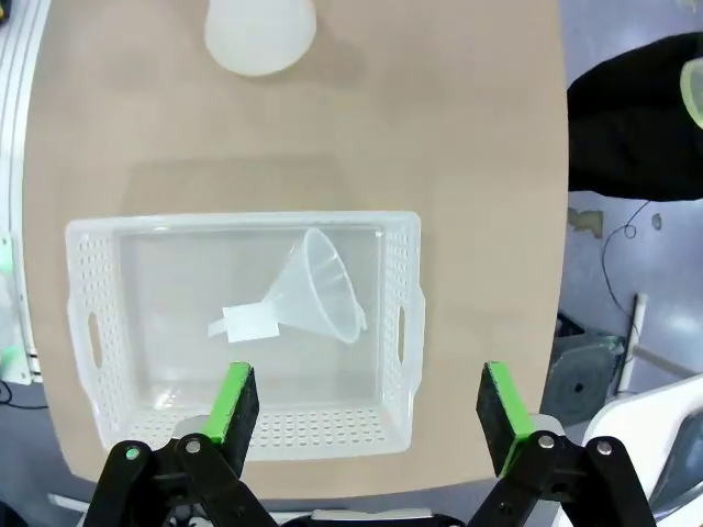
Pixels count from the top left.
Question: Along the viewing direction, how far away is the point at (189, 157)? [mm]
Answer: 341 mm.

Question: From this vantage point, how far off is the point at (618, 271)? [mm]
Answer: 1442 mm.

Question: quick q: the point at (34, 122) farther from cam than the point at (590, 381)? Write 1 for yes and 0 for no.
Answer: 0

